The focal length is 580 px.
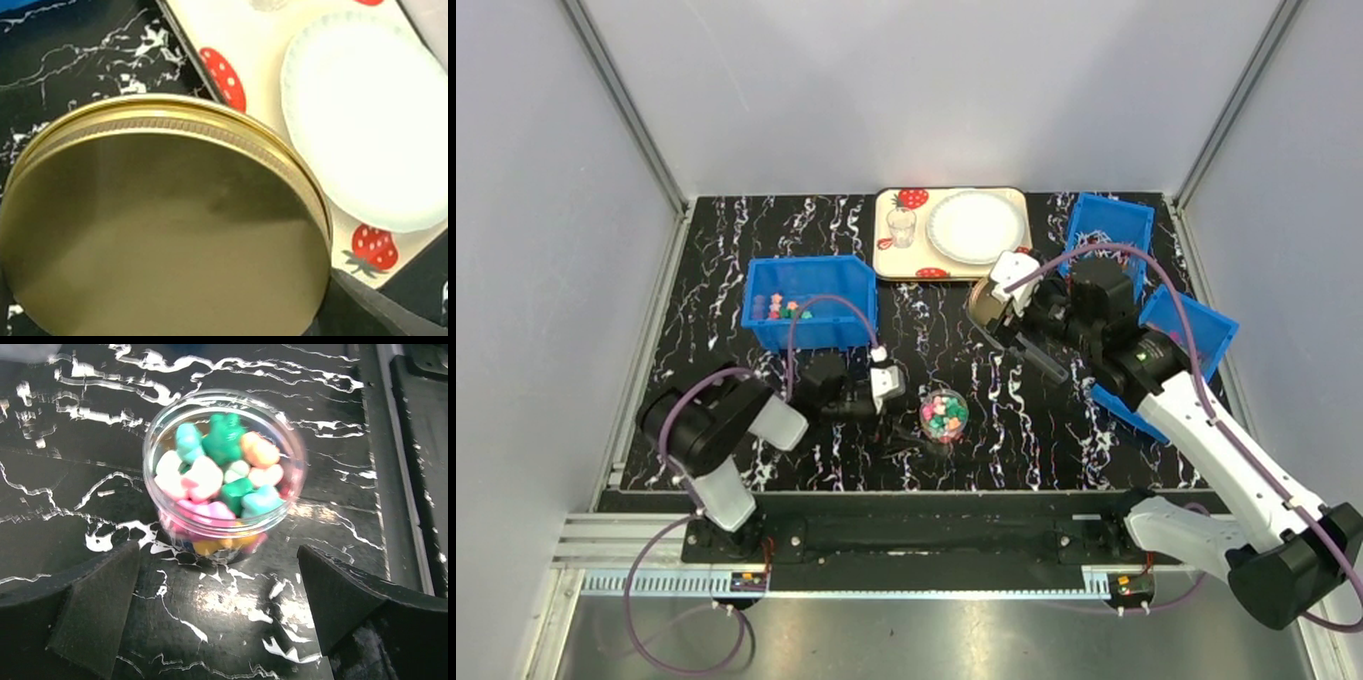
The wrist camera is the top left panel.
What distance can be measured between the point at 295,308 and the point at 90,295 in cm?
5.0

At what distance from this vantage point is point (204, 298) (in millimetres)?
139

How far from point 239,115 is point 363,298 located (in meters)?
0.047

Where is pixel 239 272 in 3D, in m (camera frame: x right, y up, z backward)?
(0.003, -0.024, -0.135)

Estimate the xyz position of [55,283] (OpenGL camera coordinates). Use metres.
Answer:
(-0.041, -0.028, -0.137)

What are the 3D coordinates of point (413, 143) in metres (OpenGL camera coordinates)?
(0.173, 0.022, -0.550)

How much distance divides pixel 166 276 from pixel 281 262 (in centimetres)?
2.7

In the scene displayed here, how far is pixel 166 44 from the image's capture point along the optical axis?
1.617 ft

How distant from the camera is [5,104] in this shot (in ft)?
1.341

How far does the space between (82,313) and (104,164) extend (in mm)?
45

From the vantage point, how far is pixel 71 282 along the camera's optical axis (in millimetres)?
136

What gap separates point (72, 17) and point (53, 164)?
369mm

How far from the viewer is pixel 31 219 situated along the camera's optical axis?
127 mm

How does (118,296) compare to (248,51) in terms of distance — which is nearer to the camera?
(118,296)

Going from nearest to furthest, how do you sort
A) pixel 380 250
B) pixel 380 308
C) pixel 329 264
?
pixel 380 308, pixel 329 264, pixel 380 250

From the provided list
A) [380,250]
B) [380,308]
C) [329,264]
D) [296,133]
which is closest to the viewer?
[380,308]

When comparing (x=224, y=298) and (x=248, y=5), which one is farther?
(x=248, y=5)

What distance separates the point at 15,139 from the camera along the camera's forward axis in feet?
1.326

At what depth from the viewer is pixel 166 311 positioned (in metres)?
0.142

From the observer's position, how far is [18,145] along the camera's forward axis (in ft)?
1.324

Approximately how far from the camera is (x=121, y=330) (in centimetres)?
14.5

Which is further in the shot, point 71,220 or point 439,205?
point 439,205
